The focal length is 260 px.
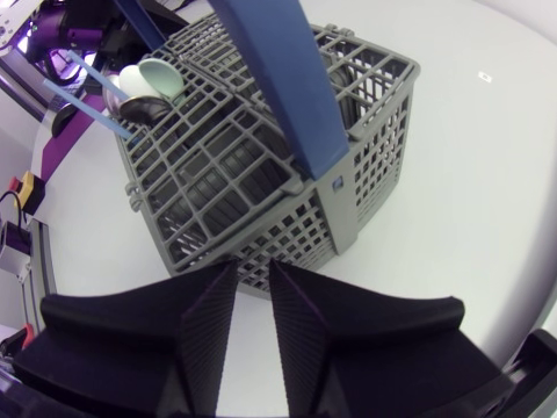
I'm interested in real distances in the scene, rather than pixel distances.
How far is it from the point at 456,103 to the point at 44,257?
0.62 metres

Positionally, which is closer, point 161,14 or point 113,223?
point 161,14

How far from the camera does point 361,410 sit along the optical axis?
30 millimetres

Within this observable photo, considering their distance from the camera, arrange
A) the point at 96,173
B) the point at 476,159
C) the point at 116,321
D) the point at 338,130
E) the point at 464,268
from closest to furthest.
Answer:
the point at 116,321, the point at 338,130, the point at 464,268, the point at 476,159, the point at 96,173

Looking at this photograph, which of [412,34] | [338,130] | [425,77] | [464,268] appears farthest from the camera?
[412,34]

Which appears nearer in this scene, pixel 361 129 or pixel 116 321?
pixel 116 321

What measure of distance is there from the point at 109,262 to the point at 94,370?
0.30 metres

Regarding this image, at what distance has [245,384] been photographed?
174 millimetres

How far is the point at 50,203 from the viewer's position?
39.7 centimetres

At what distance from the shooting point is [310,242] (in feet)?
0.46

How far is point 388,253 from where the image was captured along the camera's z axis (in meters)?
0.19

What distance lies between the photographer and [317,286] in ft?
0.23

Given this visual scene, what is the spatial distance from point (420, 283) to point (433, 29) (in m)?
0.35

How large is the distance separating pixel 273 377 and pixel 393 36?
1.362ft

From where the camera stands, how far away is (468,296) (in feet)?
0.50

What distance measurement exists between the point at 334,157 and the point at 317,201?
0.02 metres

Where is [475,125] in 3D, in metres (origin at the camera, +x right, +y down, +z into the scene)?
(0.198, -0.078, 0.199)

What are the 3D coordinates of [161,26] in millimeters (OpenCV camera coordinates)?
(-123, -198, 214)

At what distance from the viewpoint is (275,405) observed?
0.527ft

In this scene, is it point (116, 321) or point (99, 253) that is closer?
point (116, 321)

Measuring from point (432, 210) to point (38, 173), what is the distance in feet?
2.78

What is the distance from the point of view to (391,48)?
0.902 feet

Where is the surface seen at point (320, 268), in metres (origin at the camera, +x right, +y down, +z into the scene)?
(0.033, 0.046, 0.198)
